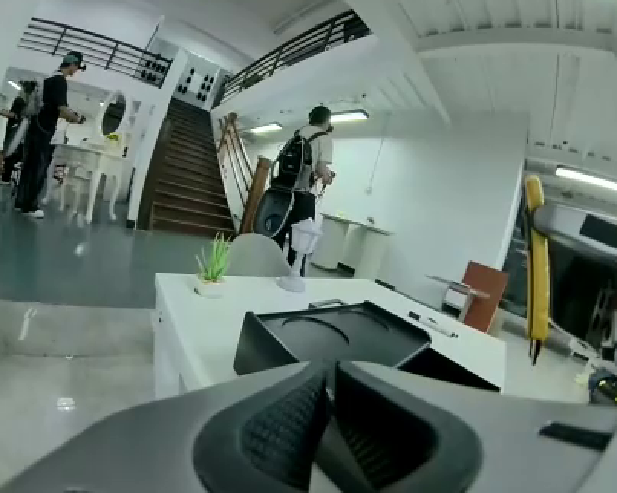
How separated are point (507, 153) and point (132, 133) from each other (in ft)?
17.94

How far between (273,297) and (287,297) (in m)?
0.04

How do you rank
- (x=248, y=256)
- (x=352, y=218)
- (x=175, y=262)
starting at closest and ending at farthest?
1. (x=248, y=256)
2. (x=175, y=262)
3. (x=352, y=218)

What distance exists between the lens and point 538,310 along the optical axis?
13.6cm

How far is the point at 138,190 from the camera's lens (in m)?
2.34

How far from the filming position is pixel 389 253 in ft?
9.83

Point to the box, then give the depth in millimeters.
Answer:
(332,339), 267 millimeters

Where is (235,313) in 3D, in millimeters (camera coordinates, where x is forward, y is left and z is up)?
(400, 133, -119)

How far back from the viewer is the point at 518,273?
10.328ft

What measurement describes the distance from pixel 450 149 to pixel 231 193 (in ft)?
11.27

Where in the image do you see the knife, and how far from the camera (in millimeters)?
(536, 262), 141 millimeters

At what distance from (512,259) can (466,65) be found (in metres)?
3.35

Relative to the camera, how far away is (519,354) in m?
2.30

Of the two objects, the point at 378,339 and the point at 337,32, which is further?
the point at 337,32

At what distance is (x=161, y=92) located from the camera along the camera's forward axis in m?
2.39

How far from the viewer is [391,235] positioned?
2989 millimetres

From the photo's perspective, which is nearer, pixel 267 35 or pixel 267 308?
pixel 267 308

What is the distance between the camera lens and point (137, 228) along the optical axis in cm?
242.7

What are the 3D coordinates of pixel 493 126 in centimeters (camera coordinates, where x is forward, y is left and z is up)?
(212.4, -222.5, 149.1)
